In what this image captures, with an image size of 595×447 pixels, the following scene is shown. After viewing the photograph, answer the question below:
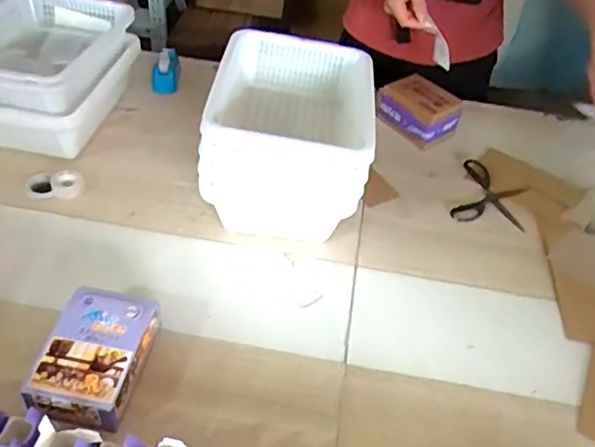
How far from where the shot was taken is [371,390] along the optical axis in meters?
0.851

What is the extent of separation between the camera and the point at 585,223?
1.165 metres

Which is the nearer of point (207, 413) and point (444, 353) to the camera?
point (207, 413)

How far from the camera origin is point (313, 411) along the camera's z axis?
2.679 ft

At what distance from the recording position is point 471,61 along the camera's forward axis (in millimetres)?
1465

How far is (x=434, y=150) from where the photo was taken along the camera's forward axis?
1291 millimetres

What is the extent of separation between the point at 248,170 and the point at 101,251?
0.955 ft

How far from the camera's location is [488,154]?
4.423ft

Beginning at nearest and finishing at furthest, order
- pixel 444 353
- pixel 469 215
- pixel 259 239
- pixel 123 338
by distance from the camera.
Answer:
pixel 123 338 → pixel 444 353 → pixel 259 239 → pixel 469 215

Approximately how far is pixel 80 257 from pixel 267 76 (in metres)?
0.483

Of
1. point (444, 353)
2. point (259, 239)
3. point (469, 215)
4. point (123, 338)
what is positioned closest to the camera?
point (123, 338)

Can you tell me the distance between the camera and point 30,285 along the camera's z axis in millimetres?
969

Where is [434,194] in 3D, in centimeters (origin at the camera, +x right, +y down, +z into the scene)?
(27.6, -5.9, 118.9)

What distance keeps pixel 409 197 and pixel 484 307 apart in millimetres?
275

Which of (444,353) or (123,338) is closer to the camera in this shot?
(123,338)

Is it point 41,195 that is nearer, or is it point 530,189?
point 41,195

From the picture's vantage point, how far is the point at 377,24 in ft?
4.692

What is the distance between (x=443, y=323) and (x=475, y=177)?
0.416m

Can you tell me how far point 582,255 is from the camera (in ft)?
3.554

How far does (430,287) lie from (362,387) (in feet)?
0.854

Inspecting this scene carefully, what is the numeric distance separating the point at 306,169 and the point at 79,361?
0.433m

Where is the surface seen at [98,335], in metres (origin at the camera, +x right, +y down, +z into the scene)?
(-0.274, 0.155, 0.811)

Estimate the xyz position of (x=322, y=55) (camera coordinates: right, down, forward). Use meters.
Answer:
(0.048, -0.322, 1.131)
